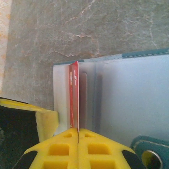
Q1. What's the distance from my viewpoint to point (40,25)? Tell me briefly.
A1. 22.8cm.

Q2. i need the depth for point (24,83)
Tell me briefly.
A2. About 27.7cm.

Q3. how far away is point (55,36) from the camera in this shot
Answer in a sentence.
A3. The depth is 18.7cm.

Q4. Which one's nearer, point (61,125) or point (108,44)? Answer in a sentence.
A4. That would be point (108,44).

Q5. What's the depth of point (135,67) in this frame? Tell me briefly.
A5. About 9.8cm from the camera.

